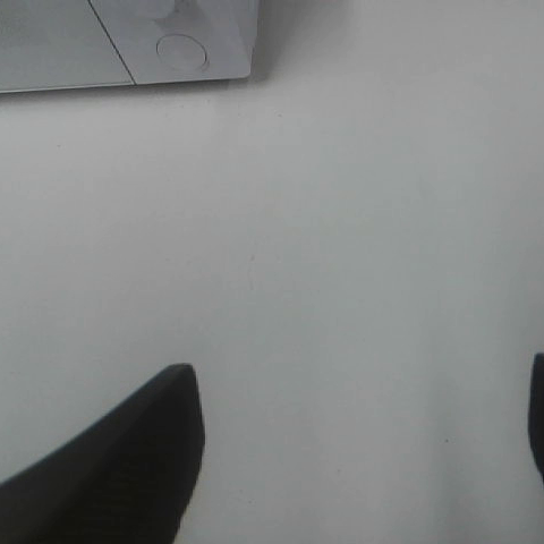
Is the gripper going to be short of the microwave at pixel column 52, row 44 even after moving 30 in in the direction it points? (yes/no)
no
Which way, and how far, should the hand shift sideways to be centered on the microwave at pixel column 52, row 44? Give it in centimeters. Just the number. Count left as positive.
+21.4
